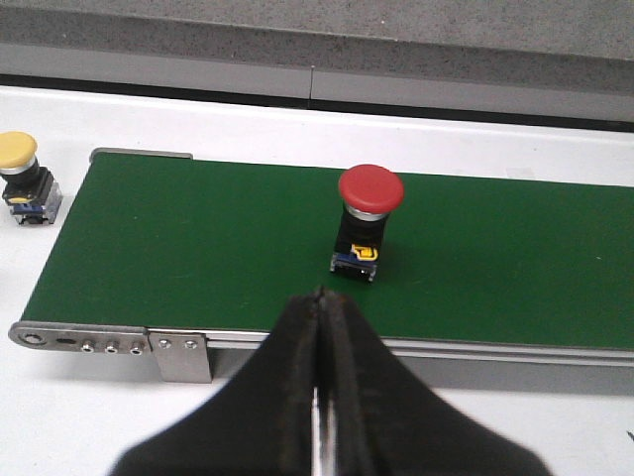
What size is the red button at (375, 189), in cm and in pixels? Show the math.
True span ≈ 3.8 cm
Opposite edges: (339, 189), (403, 189)
Apparent span = 403 - 339 = 64 px
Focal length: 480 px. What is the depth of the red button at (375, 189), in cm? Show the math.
Depth = focal length · true span / apparent span = 480 · 3.8 / 64 = 28.5 cm
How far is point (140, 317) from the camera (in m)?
0.295
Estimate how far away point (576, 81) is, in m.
0.517
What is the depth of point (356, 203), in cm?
27.8
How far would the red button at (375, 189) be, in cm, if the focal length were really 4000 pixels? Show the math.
Depth = focal length · true span / apparent span = 4000 · 3.8 / 64 = 237.5 cm
